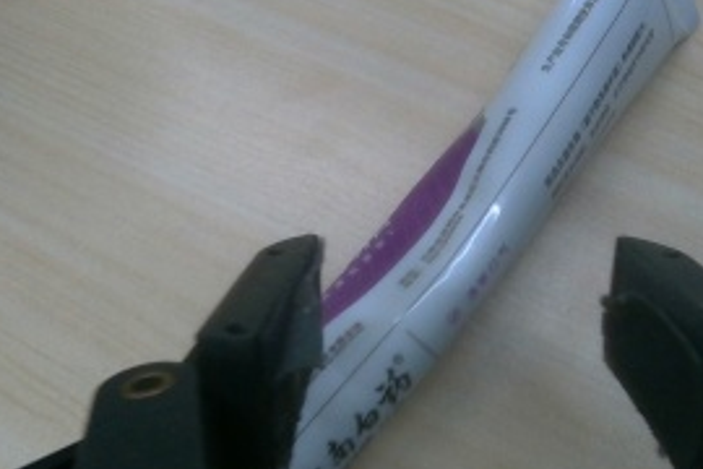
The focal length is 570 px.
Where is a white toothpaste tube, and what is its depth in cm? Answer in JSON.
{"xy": [399, 300], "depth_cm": 13.1}
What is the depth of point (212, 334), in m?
0.068
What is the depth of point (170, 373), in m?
0.067
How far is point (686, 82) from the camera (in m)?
0.160
